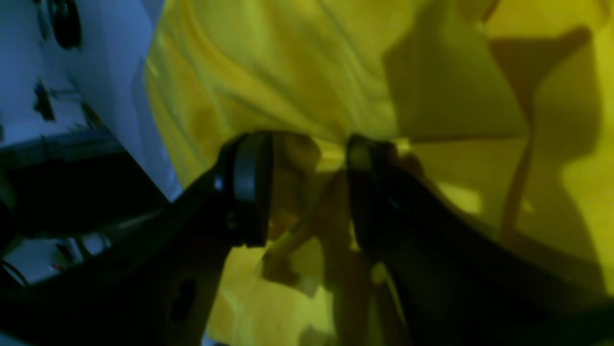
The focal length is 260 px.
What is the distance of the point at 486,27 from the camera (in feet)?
0.221

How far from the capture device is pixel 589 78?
0.066 metres

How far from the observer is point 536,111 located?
6.8 cm

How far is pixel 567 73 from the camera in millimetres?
65

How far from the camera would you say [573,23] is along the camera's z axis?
0.213 ft

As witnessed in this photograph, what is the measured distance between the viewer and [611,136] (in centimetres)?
6.0

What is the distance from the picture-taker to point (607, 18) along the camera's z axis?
6.1cm

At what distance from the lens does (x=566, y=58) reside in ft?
0.221
